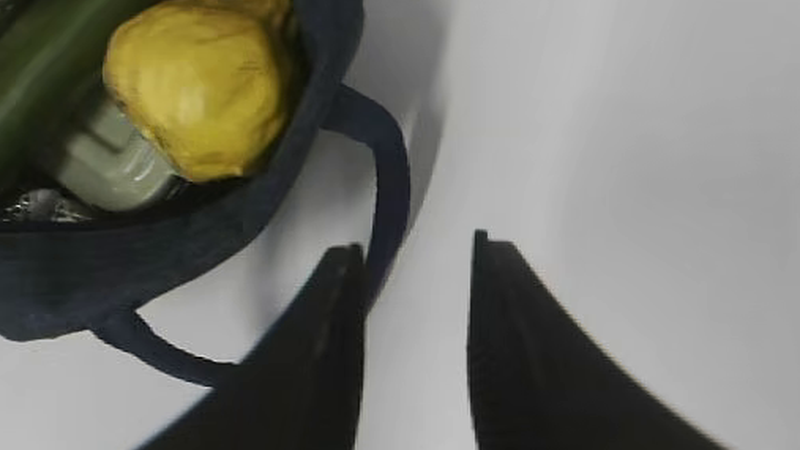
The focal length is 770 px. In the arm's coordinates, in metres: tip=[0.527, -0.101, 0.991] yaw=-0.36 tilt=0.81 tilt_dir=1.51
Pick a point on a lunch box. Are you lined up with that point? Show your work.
Lunch box: at (111, 165)
Spot straight below the gripper: (565, 362)
Gap right in the image ≈ -0.171 m
Gap up in the image ≈ 0.080 m
Image right, in the arm's axes = (cos(yaw), sin(yaw)) = (cos(-0.36), sin(-0.36)) = (0.936, -0.352)
Image up, in the arm's axes = (-sin(yaw), cos(yaw)) = (0.352, 0.936)
Move = gap right × image right + gap up × image up = -0.171 × (0.936, -0.352) + 0.080 × (0.352, 0.936) = (-0.132, 0.135) m
New position = tip + move = (0.527, -0.101) + (-0.132, 0.135) = (0.395, 0.034) m
Length of the move = √((-0.132)² + 0.135²) = 0.189 m
Lined up (within 0.02 m)? 0.189 ≥ 0.02, so no
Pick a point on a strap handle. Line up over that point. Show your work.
Strap handle: at (387, 180)
Spot straight below the gripper: (565, 362)
Gap right in the image ≈ -0.068 m
Gap up in the image ≈ 0.077 m
Image right, in the arm's axes = (cos(yaw), sin(yaw)) = (cos(-0.36), sin(-0.36)) = (0.936, -0.352)
Image up, in the arm's axes = (-sin(yaw), cos(yaw)) = (0.352, 0.936)
Move = gap right × image right + gap up × image up = -0.068 × (0.936, -0.352) + 0.077 × (0.352, 0.936) = (-0.037, 0.096) m
New position = tip + move = (0.527, -0.101) + (-0.037, 0.096) = (0.490, -0.005) m
Length of the move = √((-0.037)² + 0.096²) = 0.103 m
Lined up to begin with (within 0.02 m)? 0.103 ≥ 0.02, so no
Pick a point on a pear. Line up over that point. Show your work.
Pear: at (207, 84)
Spot straight below the gripper: (565, 362)
Gap right in the image ≈ -0.097 m
Gap up in the image ≈ 0.085 m
Image right, in the arm's axes = (cos(yaw), sin(yaw)) = (cos(-0.36), sin(-0.36)) = (0.936, -0.352)
Image up, in the arm's axes = (-sin(yaw), cos(yaw)) = (0.352, 0.936)
Move = gap right × image right + gap up × image up = -0.097 × (0.936, -0.352) + 0.085 × (0.352, 0.936) = (-0.061, 0.114) m
New position = tip + move = (0.527, -0.101) + (-0.061, 0.114) = (0.466, 0.013) m
Length of the move = √((-0.061)² + 0.114²) = 0.129 m
Lined up to begin with (within 0.02 m)? 0.129 ≥ 0.02, so no
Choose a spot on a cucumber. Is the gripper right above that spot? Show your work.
Cucumber: at (57, 51)
Spot straight below the gripper: (565, 362)
Gap right in the image ≈ -0.173 m
Gap up in the image ≈ 0.116 m
Image right, in the arm's axes = (cos(yaw), sin(yaw)) = (cos(-0.36), sin(-0.36)) = (0.936, -0.352)
Image up, in the arm's axes = (-sin(yaw), cos(yaw)) = (0.352, 0.936)
Move = gap right × image right + gap up × image up = -0.173 × (0.936, -0.352) + 0.116 × (0.352, 0.936) = (-0.121, 0.169) m
New position = tip + move = (0.527, -0.101) + (-0.121, 0.169) = (0.406, 0.068) m
Length of the move = √((-0.121)² + 0.169²) = 0.208 m
Lined up (within 0.02 m)? 0.208 ≥ 0.02, so no
